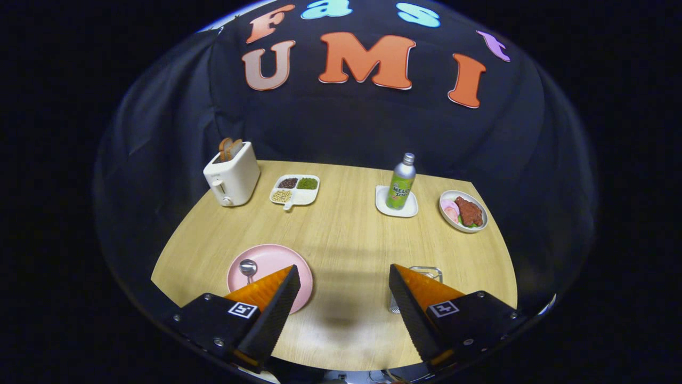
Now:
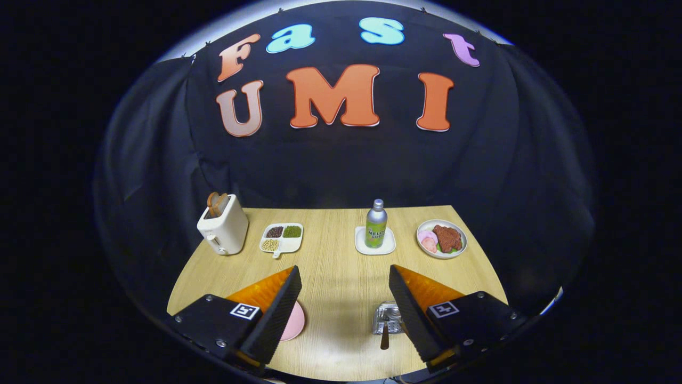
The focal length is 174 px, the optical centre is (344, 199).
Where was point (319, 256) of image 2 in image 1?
[335, 213]
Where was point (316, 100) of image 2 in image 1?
[349, 60]
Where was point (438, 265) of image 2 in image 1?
[459, 238]
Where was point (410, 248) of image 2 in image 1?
[432, 215]
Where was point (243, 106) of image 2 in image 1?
[270, 63]
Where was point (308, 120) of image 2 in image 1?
[338, 77]
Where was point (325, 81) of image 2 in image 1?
[360, 45]
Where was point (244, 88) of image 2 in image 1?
[274, 47]
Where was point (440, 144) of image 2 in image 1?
[469, 120]
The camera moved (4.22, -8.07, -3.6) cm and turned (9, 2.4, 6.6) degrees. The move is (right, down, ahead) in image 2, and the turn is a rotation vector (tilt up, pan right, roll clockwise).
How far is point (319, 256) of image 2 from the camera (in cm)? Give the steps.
Same point in image 1: (335, 213)
Lens distortion: too large to triangulate
Depth by eye ≈ 52.7 cm
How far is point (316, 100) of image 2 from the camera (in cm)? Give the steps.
Same point in image 1: (349, 60)
Lens distortion: too large to triangulate
Depth by eye ≈ 55.1 cm
